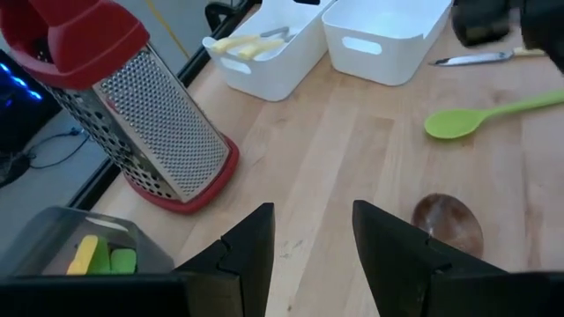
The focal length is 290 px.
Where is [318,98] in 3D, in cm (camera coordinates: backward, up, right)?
(-41.9, 9.3, 5.0)

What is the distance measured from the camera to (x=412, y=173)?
322 millimetres

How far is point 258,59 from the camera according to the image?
1.221ft

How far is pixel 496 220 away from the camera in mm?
276

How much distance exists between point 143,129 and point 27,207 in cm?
183.6

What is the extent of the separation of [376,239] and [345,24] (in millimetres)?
431

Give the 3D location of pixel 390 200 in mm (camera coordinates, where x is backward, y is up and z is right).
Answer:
(-309, -42, 116)

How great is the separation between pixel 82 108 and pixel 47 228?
154 millimetres

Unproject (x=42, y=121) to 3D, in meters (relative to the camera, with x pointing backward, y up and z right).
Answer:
(-1.996, 0.287, -1.708)

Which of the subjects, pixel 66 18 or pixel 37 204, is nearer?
pixel 66 18

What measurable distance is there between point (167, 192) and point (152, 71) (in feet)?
0.438

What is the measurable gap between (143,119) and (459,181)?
1.061 ft

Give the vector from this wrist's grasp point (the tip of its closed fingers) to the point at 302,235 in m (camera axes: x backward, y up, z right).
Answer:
(-0.196, -0.060, 0.010)

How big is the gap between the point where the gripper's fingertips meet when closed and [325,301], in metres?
0.193

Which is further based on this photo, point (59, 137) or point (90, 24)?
point (59, 137)

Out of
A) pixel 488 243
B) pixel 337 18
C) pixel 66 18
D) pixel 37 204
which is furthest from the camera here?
pixel 37 204

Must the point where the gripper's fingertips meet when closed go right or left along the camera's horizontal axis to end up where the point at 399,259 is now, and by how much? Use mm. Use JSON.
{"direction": "right", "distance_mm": 18}

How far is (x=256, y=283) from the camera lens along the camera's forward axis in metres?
0.073

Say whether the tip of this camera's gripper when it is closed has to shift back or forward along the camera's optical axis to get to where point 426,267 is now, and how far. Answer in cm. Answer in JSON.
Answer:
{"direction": "back", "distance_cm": 5.0}

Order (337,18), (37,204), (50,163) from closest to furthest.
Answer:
(337,18), (37,204), (50,163)

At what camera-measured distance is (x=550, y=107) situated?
0.337m

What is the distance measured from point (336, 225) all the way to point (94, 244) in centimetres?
25.6

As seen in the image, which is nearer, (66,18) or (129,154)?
(66,18)

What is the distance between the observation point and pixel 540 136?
0.319m

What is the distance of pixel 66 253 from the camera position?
345 millimetres

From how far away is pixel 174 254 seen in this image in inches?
12.61

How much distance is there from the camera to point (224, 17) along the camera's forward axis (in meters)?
0.595
